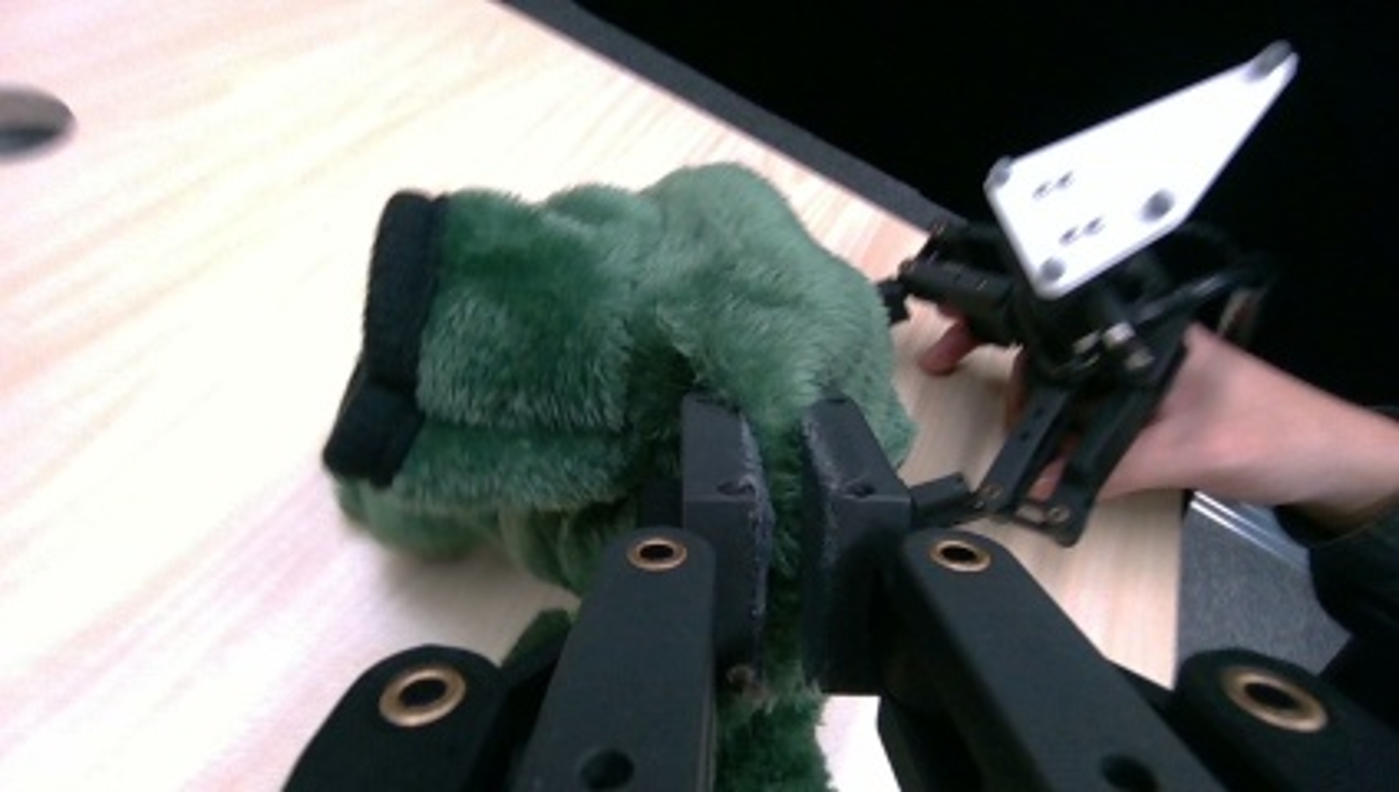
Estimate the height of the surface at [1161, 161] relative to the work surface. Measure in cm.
around 14 centimeters
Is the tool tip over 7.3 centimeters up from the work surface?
yes
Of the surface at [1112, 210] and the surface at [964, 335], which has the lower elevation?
the surface at [964, 335]
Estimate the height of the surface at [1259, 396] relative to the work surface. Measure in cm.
around 8 centimeters
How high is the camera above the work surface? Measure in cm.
around 23 centimeters
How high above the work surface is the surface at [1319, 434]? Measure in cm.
around 8 centimeters
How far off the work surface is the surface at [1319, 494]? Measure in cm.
around 6 centimeters
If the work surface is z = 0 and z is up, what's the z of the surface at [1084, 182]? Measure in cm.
around 13 centimeters
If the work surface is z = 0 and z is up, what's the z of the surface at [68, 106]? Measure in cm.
around 0 centimeters
